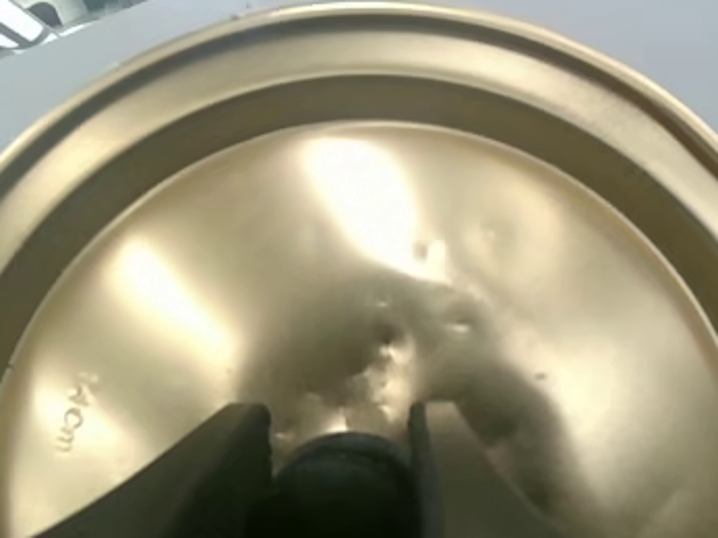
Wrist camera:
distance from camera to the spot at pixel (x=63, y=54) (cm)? Approximately 47.2 cm
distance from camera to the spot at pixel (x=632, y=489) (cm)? Approximately 13.5 cm
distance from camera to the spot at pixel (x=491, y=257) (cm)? Approximately 14.3 cm
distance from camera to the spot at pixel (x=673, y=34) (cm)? Approximately 50.2 cm
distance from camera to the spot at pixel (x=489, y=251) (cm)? Approximately 14.3 cm
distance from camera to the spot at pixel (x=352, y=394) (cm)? Approximately 14.3 cm
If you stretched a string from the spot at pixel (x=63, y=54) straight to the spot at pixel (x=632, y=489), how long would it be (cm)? Approximately 43.1 cm
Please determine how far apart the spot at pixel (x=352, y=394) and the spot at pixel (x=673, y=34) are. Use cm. Approximately 44.9 cm
